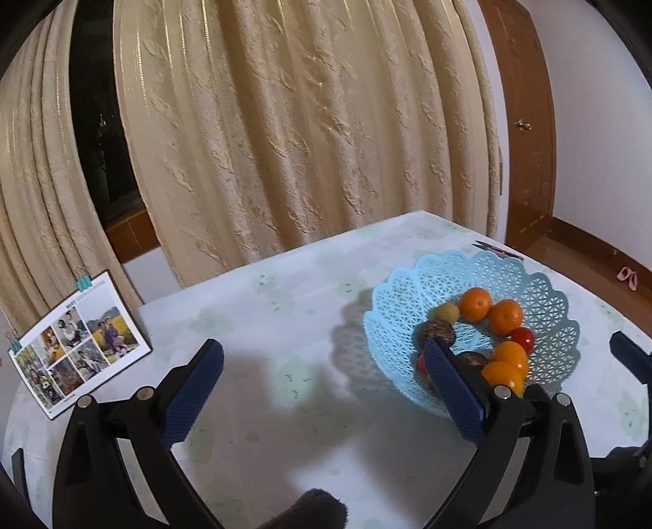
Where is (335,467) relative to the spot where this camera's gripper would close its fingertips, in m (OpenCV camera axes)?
(0.010, 0.122, 0.021)

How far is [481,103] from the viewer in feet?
2.04

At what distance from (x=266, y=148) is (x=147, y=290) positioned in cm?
55.2

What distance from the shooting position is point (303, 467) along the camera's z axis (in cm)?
15.5

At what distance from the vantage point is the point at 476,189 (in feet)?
2.52

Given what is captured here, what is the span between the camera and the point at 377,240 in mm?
454

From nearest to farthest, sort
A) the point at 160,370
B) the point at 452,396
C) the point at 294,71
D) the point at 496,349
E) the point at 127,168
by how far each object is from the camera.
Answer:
the point at 452,396 < the point at 496,349 < the point at 160,370 < the point at 294,71 < the point at 127,168

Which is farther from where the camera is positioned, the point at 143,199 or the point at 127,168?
the point at 127,168

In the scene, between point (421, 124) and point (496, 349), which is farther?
point (421, 124)

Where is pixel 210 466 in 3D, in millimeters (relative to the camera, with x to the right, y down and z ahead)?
(-102, 180, 157)

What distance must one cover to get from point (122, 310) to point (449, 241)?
0.55 metres

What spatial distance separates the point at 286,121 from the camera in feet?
1.90

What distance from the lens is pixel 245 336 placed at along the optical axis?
306 millimetres

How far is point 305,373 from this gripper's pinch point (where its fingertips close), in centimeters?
13.5

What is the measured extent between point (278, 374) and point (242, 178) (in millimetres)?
530

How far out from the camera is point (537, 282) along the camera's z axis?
20.2cm

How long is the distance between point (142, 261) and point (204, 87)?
0.51 m

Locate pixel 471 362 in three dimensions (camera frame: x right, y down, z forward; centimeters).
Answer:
(12.5, 7.9, 17.4)

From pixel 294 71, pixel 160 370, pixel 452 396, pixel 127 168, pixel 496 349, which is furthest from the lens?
pixel 127 168

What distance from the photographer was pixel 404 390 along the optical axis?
5.78 inches

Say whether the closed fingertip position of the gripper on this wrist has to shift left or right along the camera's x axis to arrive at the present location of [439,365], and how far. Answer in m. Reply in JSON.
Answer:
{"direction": "right", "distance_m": 0.049}

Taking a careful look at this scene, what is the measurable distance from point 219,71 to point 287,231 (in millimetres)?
483

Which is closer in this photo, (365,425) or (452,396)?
(452,396)

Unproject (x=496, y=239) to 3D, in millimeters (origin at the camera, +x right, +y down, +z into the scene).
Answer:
(741, -128, 885)

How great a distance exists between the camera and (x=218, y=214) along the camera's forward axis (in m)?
0.56

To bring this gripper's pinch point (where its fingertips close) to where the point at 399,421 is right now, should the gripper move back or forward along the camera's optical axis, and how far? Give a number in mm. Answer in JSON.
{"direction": "forward", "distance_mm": 45}

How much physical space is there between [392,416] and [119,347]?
38.0cm
